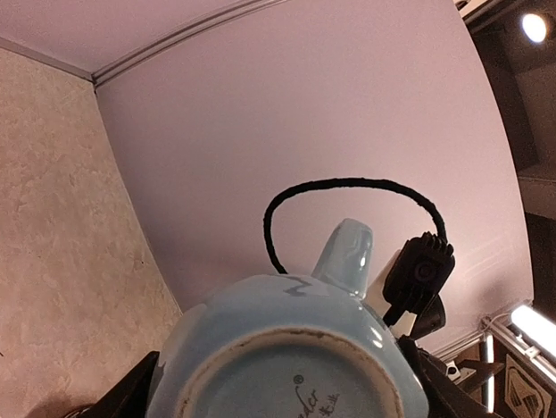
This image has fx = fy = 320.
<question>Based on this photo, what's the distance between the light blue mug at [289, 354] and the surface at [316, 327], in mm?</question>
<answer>The segment joining the light blue mug at [289, 354] and the surface at [316, 327] has a length of 9 mm.</answer>
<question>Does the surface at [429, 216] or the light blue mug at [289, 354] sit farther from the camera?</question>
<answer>Given the surface at [429, 216] and the light blue mug at [289, 354], the farther one from the lens is the surface at [429, 216].</answer>
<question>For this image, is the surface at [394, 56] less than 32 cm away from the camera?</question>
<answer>no</answer>
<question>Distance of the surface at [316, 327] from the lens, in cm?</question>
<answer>Measured from the camera, the surface at [316, 327] is 6.6 cm away.</answer>
